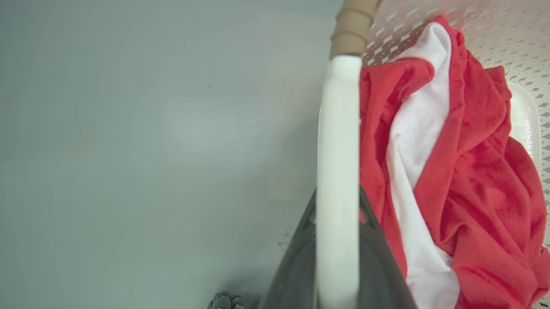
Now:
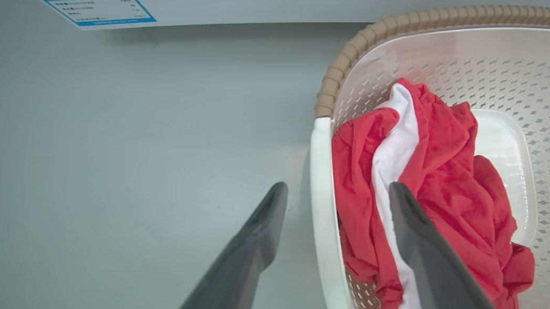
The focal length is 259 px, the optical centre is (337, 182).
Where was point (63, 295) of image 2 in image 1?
[53, 104]
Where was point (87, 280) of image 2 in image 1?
[73, 92]
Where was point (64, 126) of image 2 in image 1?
out of view
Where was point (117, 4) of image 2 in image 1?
out of view
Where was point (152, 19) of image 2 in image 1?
out of view
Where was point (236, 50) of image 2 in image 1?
out of view
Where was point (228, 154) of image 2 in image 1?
[190, 0]
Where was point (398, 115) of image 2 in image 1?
moved
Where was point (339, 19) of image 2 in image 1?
out of view
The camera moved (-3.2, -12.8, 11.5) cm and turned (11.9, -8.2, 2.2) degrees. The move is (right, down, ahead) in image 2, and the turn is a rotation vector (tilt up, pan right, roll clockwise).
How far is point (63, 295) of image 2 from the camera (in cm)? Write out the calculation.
Match in image 1: (53, 104)
Lens distortion: too large to triangulate
Depth ≈ 23.7 cm
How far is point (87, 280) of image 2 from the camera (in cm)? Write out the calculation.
Match in image 1: (73, 92)
Lens distortion: too large to triangulate
Depth ≈ 24.2 cm
